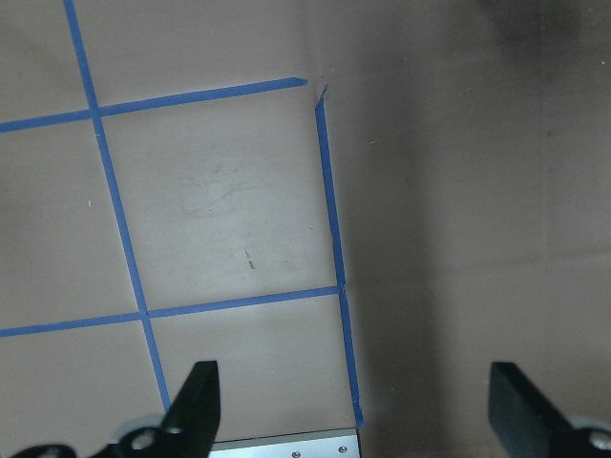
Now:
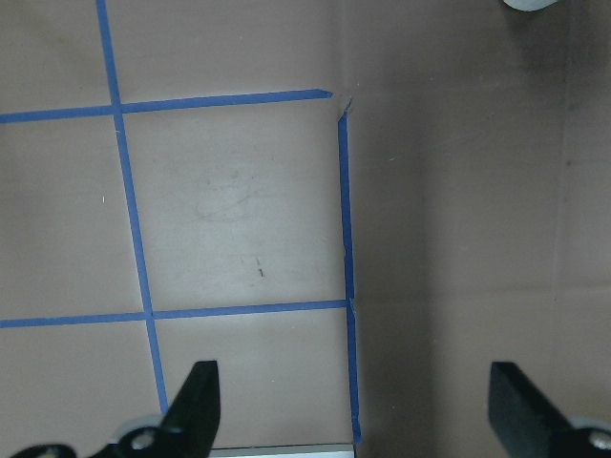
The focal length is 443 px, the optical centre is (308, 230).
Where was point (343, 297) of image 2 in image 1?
[334, 283]
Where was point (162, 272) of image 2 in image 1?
[154, 271]
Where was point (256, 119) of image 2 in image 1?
[233, 112]
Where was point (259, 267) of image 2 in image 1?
[249, 260]
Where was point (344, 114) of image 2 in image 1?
[320, 101]
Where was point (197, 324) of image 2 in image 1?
[192, 321]
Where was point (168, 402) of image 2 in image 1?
[170, 400]
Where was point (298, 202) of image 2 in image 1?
[282, 192]
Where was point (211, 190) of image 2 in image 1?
[195, 186]
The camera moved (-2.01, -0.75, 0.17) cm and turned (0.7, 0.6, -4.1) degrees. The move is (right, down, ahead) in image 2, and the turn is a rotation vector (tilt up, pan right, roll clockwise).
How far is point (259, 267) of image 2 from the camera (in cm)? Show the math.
Match in image 1: (249, 260)
Lens distortion: small
Corrected for the turn = (249, 260) rotated by (-0.7, -0.6, 4.1) degrees = (242, 261)
Disparity in x = 242 - 259 = -17 px
Pixels from centre = 242 - 308 = -66 px
Depth = (focal length * move right - pixels from centre * move ahead) / disparity = (443 * (-2.01) - (-66) * 0.17) / (-17) = (-890.43 - (-11.22)) / (-17) = -879.21 / (-17) = 51.7 cm
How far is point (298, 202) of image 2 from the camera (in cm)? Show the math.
Match in image 1: (282, 192)
Lens distortion: small
Corrected for the turn = (282, 192) rotated by (-0.7, -0.6, 4.1) degrees = (280, 195)
Disparity in x = 280 - 298 = -18 px
Pixels from centre = 280 - 308 = -28 px
Depth = (focal length * move right - pixels from centre * move ahead) / disparity = (443 * (-2.01) - (-28) * 0.17) / (-18) = (-890.43 - (-4.76)) / (-18) = -885.67 / (-18) = 49.2 cm
